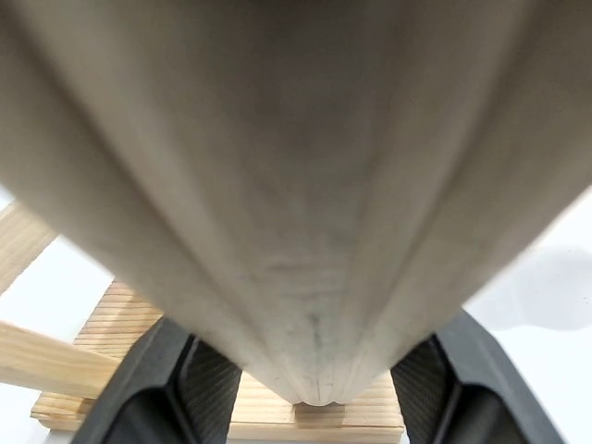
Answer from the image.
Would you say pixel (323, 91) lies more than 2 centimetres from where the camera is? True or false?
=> true
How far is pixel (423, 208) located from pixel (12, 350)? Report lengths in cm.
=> 15.4
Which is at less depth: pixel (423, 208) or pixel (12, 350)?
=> pixel (423, 208)
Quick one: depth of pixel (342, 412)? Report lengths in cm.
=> 13.0
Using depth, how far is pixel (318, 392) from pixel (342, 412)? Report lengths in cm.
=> 5.1
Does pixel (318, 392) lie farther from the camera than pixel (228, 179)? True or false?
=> true
